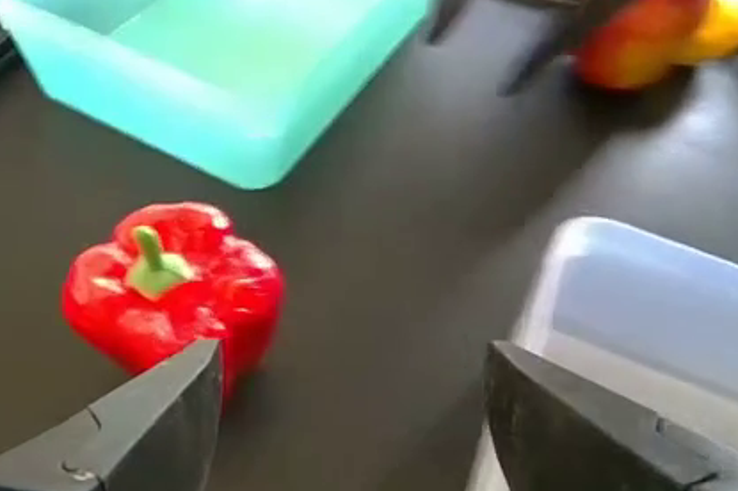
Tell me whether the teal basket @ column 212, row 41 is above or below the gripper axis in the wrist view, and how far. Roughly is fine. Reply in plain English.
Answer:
Aligning the fingers with the teal basket, as seen in the wrist camera, takes a vertical move of 0.07 metres up.
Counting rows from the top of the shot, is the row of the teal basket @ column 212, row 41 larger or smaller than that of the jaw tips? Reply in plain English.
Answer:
The row number is smaller for the teal basket @ column 212, row 41.
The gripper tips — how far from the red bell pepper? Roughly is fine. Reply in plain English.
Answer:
The red bell pepper lies roughly 0.10 metres from the fingertips.
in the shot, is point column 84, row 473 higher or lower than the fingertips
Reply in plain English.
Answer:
Point column 84, row 473 is lower in the shot.
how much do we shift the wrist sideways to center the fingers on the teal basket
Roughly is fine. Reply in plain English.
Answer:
For the fingers to line up with the teal basket, the hand should shift 0.07 metres left.
